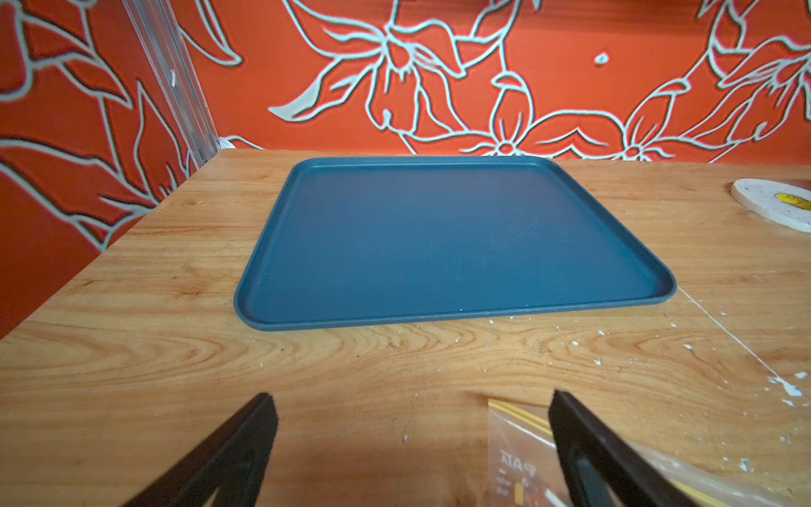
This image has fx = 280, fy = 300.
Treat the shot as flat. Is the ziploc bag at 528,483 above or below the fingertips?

Below

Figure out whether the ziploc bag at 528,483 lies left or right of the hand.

Right

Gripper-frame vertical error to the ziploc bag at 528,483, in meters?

0.089m down

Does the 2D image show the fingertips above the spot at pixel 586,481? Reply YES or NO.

YES

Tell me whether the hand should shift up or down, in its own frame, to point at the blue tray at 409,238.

Down

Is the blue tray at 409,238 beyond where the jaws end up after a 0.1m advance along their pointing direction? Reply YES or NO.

YES

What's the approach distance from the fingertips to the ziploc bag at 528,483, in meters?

Approx. 0.020m

